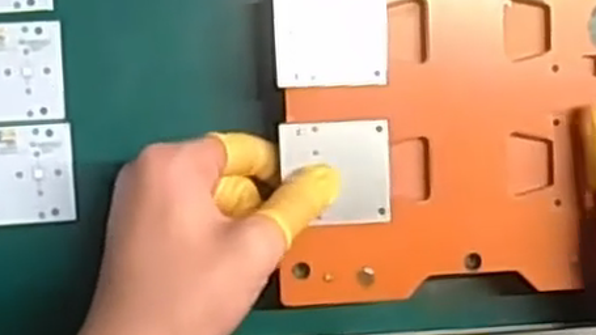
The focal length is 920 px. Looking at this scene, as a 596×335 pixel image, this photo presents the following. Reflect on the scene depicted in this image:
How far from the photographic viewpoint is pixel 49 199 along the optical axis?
420mm

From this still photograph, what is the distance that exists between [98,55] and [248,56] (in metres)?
0.068

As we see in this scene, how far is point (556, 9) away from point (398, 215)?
0.114m

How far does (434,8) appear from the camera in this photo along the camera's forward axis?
0.393m

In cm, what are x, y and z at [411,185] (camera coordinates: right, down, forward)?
(5.0, 0.8, 40.2)

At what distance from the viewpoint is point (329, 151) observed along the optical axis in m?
0.394

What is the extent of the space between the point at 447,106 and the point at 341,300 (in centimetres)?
9.7

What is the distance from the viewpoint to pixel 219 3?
0.420 meters

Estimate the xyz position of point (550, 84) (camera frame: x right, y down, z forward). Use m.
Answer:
(0.113, -0.037, 0.402)

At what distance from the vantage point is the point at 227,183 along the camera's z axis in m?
0.399

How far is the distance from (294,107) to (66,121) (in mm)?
106

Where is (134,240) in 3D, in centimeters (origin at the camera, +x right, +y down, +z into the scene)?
(-6.3, 2.8, 35.8)

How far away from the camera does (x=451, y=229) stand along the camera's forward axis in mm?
405

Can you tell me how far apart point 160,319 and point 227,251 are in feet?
0.114

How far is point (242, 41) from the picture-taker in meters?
0.423

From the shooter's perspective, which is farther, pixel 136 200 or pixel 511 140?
pixel 511 140

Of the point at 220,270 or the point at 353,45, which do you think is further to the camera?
the point at 353,45

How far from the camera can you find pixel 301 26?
390mm

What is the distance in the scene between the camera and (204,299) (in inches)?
13.64
